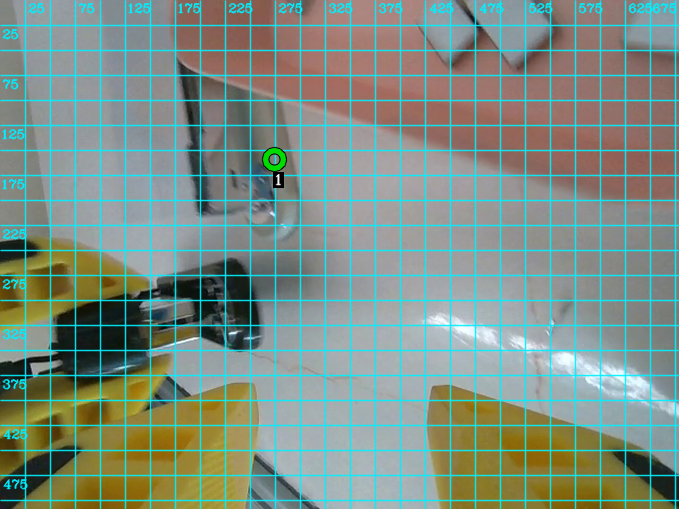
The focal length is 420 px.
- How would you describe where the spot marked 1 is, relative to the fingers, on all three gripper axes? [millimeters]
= 30 left, then 27 up, then 113 forward
